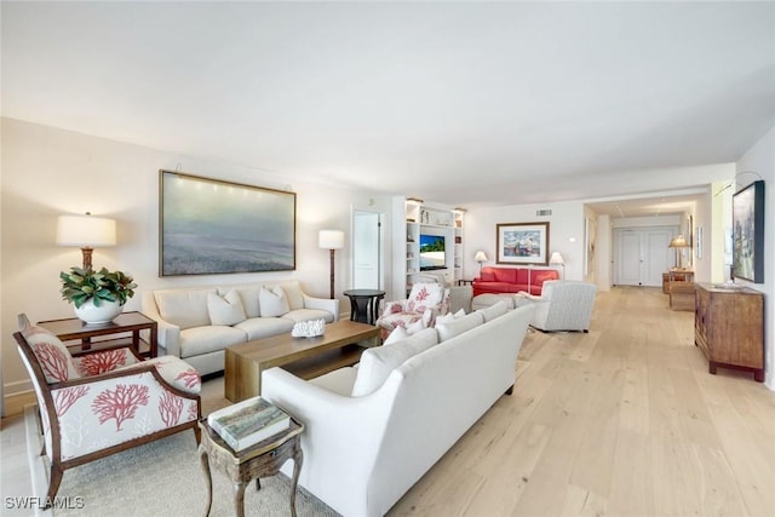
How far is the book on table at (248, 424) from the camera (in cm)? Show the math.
Endpoints: (219, 437), (280, 408)
Physical span ≈ 29.6 cm
Apparent span = √((280 − 219)² + (437 − 408)²) = 68 px
Focal length ≈ 320 px
Distance = focal length × physical span ÷ apparent span = 320 × 29.6 ÷ 68 = 139.3 cm
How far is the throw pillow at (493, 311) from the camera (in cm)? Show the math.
Endpoints: (482, 316), (512, 304)
Physical span ≈ 24.9 cm
Apparent span = √((512 − 482)² + (316 − 304)²) = 32 px
Distance = focal length × physical span ÷ apparent span = 320 × 24.9 ÷ 32 = 249.0 cm
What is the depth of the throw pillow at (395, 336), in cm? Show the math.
Endpoints: (382, 344), (409, 333)
Physical span ≈ 17.0 cm
Apparent span = √((409 − 382)² + (344 − 333)²) = 29 px
Distance = focal length × physical span ÷ apparent span = 320 × 17.0 ÷ 29 = 187.6 cm
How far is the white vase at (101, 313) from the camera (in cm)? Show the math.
Endpoints: (73, 309), (123, 309)
Physical span ≈ 39.7 cm
Apparent span = 123 − 73 = 50 px
Distance = focal length × physical span ÷ apparent span = 320 × 39.7 ÷ 50 = 254.1 cm
